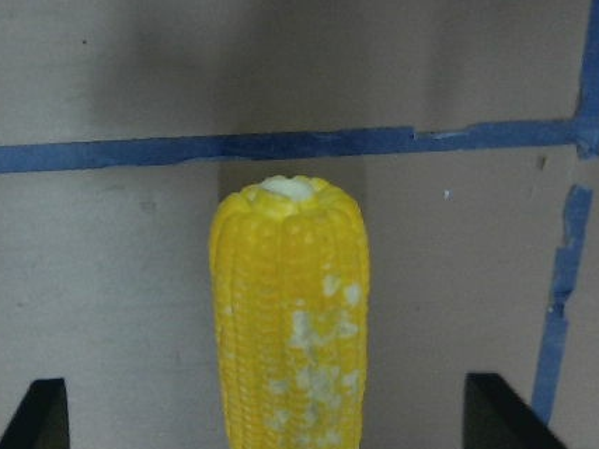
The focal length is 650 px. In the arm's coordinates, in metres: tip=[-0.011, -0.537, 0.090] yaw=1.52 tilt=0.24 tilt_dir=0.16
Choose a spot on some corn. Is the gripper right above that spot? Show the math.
Corn: pixel (288, 243)
Where the gripper would land: (245, 307)
Offset right in the picture ≈ 0.013 m
Offset up in the picture ≈ 0.020 m
Picture right, in the arm's axes = (cos(yaw), sin(yaw)) = (cos(1.52), sin(1.52)) = (0.051, 0.999)
Picture up, in the arm's axes = (-sin(yaw), cos(yaw)) = (-0.999, 0.051)
Move = offset right · picture right + offset up · picture up = 0.013 · (0.051, 0.999) + 0.020 · (-0.999, 0.051) = (-0.019, 0.014) m
Target = tip + move = (-0.011, -0.537) + (-0.019, 0.014) = (-0.030, -0.523) m
Distance to move = √((-0.019)² + 0.014²) = 0.024 m
Lined up (within 0.02 m)? 0.024 ≥ 0.02, so no
